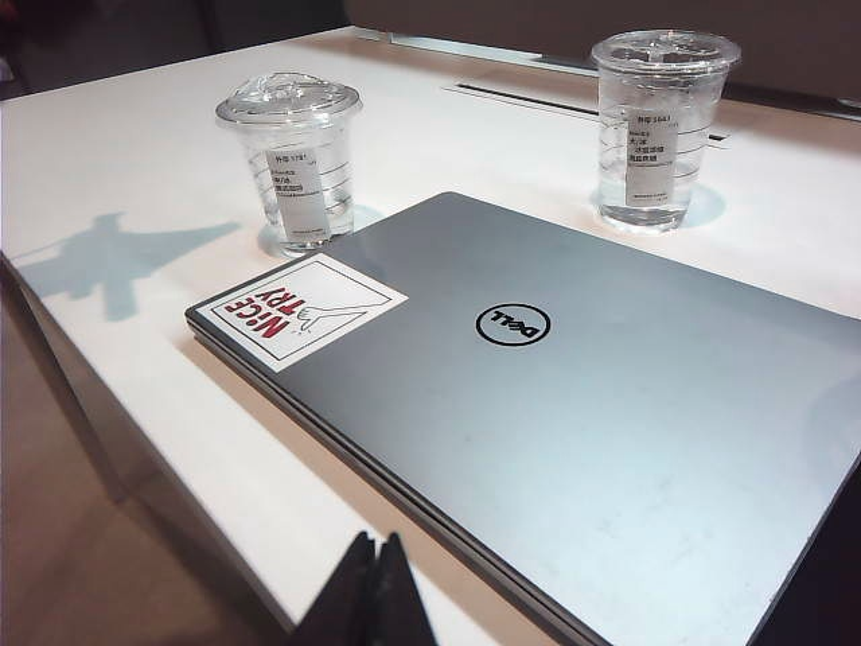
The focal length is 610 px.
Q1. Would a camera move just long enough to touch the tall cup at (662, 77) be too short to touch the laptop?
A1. no

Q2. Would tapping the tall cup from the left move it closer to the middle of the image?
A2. no

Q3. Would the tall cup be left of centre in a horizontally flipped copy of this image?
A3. yes

